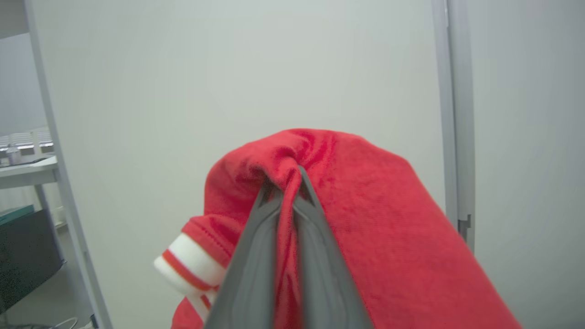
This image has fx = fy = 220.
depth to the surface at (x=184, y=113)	53.4 cm
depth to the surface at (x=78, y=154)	56.9 cm
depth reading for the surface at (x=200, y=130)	53.9 cm
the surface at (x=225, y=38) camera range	50.0 cm
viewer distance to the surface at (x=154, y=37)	50.8 cm
